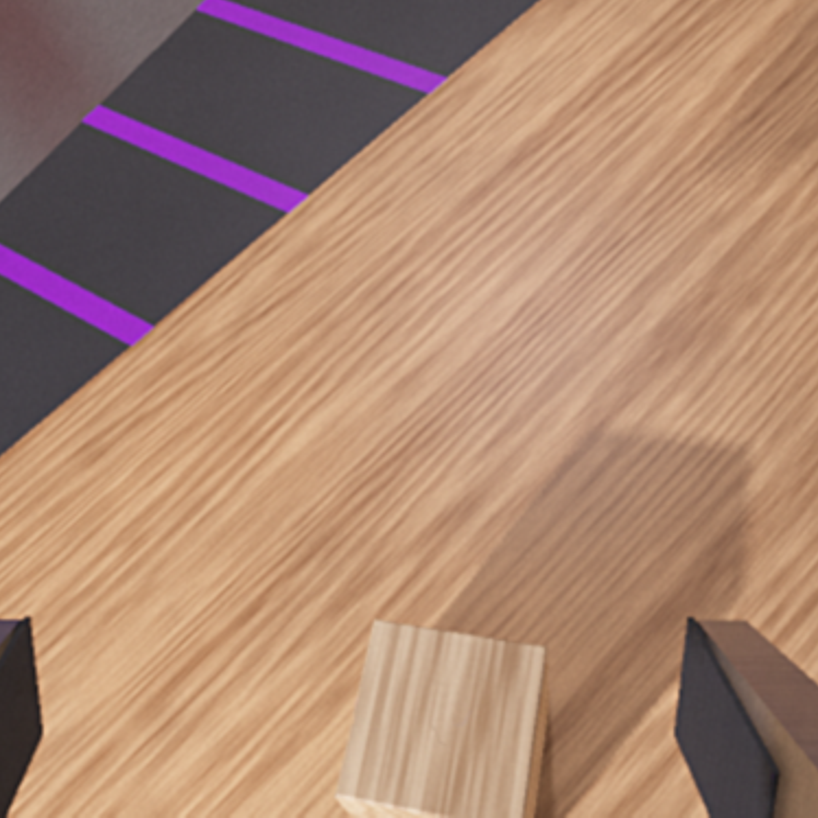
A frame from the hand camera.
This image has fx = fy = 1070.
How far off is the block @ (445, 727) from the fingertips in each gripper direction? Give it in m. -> Right 0.013 meters / down 0.029 meters / forward 0.029 meters
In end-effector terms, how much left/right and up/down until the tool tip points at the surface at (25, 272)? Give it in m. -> Left 0.086 meters / up 0.014 meters
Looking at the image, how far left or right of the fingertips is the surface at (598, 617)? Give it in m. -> Right 0.045 meters
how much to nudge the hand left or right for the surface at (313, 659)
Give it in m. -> Left 0.009 meters
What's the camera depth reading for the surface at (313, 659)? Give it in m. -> 0.206 meters
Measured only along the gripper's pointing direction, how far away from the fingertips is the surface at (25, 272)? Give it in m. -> 0.159 meters
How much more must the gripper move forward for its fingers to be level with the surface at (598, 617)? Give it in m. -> 0.065 meters
